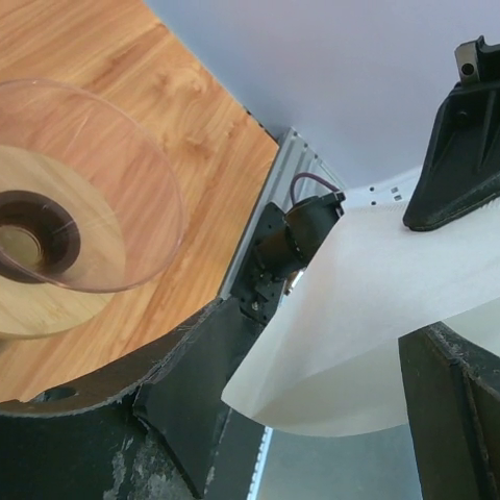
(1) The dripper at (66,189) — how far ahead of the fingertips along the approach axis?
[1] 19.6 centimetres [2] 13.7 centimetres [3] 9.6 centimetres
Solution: [2] 13.7 centimetres
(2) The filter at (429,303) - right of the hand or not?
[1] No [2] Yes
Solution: [2] Yes
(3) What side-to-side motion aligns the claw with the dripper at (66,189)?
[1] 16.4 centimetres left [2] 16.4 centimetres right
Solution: [1] 16.4 centimetres left
